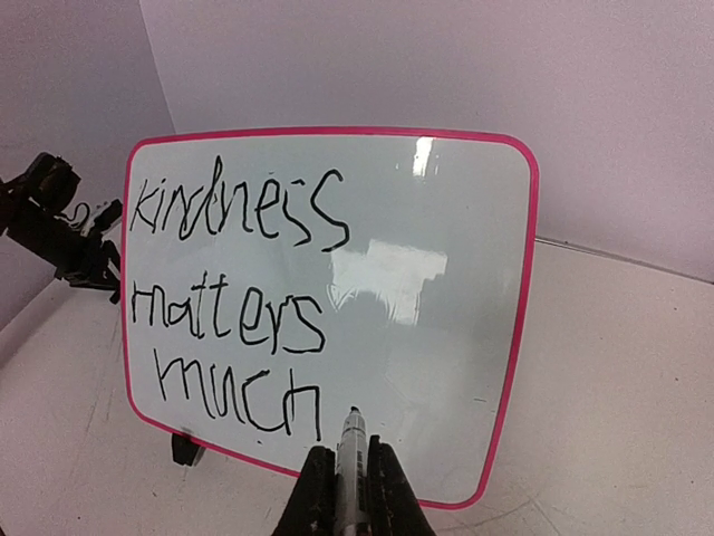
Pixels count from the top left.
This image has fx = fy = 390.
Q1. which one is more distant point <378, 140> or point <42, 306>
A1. point <42, 306>

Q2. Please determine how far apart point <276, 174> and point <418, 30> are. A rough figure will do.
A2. 14 in

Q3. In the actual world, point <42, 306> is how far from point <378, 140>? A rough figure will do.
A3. 26 in

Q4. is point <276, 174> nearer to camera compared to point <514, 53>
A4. yes

